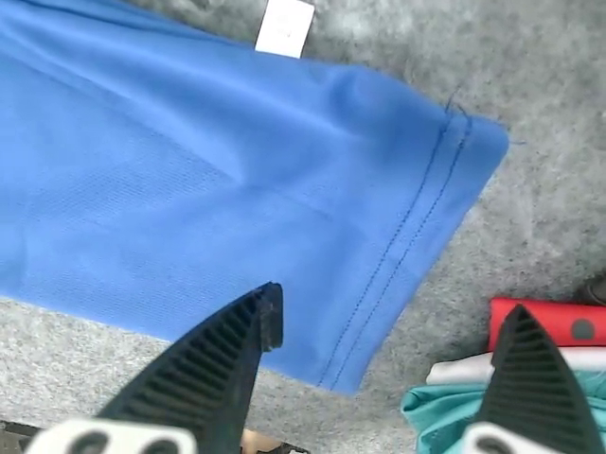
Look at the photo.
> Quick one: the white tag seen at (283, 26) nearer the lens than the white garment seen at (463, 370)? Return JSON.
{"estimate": true}
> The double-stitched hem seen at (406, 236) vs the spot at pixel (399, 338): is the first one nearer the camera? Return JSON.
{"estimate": true}
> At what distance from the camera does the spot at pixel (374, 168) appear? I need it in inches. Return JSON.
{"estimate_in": 6.3}
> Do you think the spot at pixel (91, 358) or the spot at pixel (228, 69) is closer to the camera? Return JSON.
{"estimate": "spot at pixel (228, 69)"}
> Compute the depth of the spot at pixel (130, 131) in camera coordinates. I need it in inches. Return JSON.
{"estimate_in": 6.3}
